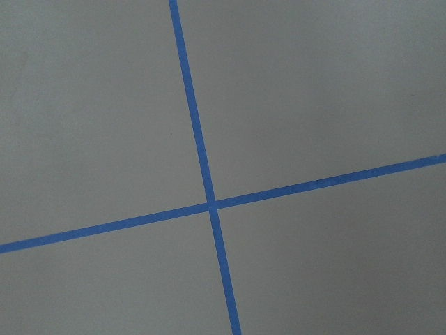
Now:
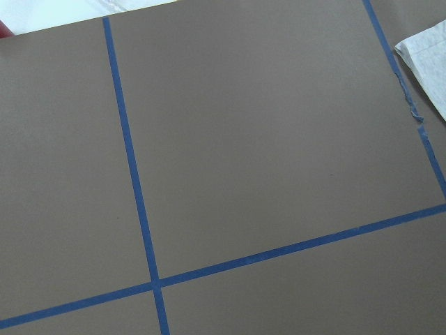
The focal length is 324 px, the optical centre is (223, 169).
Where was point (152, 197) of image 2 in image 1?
[209, 114]
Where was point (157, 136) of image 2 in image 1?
[214, 46]
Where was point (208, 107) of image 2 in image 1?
[272, 14]
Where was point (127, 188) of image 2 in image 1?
[181, 103]
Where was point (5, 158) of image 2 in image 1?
[48, 66]
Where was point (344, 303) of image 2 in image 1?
[414, 234]
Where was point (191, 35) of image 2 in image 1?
out of view
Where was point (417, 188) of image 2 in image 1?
out of view
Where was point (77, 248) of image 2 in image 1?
[128, 165]
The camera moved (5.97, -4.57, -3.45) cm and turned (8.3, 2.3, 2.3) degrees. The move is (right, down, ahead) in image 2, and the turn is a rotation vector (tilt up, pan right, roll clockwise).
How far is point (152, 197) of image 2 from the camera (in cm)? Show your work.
In image 1: (209, 114)
Lens distortion: small
Without the rotation = (209, 114) rotated by (-8.3, -2.3, -2.3) degrees = (195, 162)
Disparity in x = 195 - 152 = 43 px
Pixels from centre = 195 - 223 = -28 px
Depth = (focal length * move right - pixels from centre * move ahead) / disparity = (324 * 5.97 - (-28) * (-3.45)) / 43 = (1934.28 - 96.6) / 43 = 1837.68 / 43 = 42.7 cm
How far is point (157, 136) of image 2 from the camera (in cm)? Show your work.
In image 1: (214, 46)
Lens distortion: small
Without the rotation = (214, 46) rotated by (-8.3, -2.3, -2.3) degrees = (198, 98)
Disparity in x = 198 - 157 = 41 px
Pixels from centre = 198 - 223 = -25 px
Depth = (focal length * move right - pixels from centre * move ahead) / disparity = (324 * 5.97 - (-25) * (-3.45)) / 41 = (1934.28 - 86.25) / 41 = 1848.03 / 41 = 45.1 cm
